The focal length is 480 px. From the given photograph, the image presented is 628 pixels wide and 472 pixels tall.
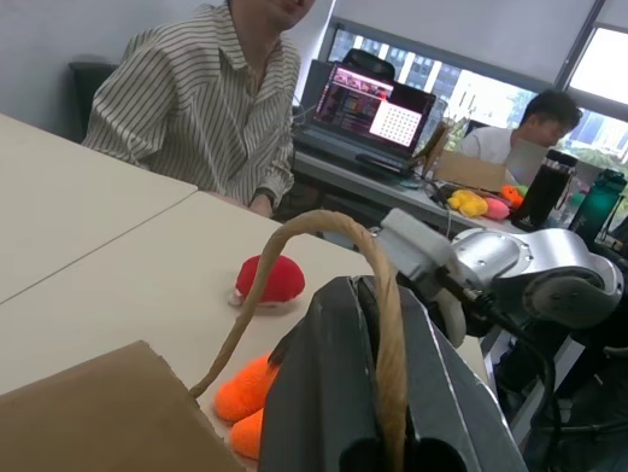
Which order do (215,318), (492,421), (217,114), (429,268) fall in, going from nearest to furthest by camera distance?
(492,421) → (429,268) → (215,318) → (217,114)

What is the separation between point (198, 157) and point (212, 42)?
0.692 ft

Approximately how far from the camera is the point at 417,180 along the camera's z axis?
1407 millimetres

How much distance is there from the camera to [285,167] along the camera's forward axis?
1.156 metres

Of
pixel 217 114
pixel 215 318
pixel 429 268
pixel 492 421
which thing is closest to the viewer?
pixel 492 421

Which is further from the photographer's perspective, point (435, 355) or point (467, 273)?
point (467, 273)

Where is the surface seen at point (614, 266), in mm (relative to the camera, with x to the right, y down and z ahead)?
(228, 23, 364)

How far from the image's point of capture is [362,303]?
0.254ft

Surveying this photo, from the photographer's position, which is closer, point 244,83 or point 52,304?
point 52,304

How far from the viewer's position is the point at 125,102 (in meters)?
0.820

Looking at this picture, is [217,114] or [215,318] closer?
[215,318]

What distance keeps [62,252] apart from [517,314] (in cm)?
40.4

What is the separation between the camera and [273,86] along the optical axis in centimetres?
99.8

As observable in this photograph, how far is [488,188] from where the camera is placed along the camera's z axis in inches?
54.58

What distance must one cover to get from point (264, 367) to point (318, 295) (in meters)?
0.259

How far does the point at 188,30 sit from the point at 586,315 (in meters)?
0.787

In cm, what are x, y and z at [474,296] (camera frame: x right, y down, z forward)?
(11.4, 4.3, 34.0)

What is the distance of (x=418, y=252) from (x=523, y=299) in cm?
11.1

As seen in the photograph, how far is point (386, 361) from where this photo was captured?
6.3 cm

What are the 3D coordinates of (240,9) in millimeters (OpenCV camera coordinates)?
(-137, -421, 896)

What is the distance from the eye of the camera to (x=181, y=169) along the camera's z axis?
0.945 meters

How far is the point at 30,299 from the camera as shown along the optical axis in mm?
368

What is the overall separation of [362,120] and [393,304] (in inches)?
58.43
